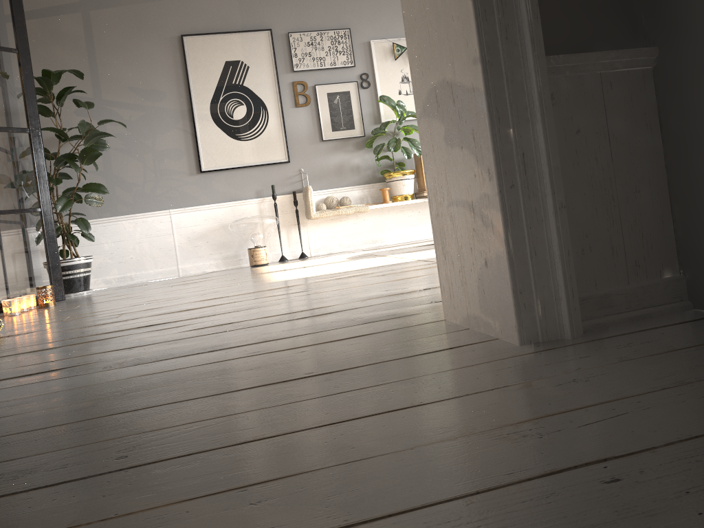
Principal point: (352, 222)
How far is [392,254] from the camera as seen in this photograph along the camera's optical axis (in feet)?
14.6

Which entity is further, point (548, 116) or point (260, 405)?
point (548, 116)

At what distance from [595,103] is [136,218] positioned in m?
4.63

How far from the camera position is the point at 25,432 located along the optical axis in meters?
1.13

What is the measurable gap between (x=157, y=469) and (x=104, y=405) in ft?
1.50

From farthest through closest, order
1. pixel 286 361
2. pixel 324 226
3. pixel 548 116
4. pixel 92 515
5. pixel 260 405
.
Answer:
pixel 324 226
pixel 286 361
pixel 548 116
pixel 260 405
pixel 92 515

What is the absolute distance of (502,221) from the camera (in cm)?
125

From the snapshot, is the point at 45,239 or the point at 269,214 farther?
the point at 269,214

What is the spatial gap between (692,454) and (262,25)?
5464 mm

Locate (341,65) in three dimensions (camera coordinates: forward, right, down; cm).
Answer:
(572, -10, -147)

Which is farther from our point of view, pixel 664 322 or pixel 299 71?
pixel 299 71

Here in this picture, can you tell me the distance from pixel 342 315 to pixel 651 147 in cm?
104

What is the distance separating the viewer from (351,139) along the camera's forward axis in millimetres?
5747

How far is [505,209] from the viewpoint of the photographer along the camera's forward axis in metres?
1.26

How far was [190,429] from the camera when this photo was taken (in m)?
1.01

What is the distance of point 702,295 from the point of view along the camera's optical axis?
1.34 metres

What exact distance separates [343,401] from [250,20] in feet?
16.7

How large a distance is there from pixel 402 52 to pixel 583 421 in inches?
211

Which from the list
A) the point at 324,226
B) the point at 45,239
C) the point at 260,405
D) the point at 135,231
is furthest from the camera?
the point at 324,226

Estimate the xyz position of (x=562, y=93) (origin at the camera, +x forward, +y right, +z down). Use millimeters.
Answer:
(1332, 462, -282)

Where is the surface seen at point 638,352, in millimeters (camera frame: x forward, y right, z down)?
(1096, 516, 234)

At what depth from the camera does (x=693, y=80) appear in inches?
50.3

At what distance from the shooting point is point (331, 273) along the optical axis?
3544 mm
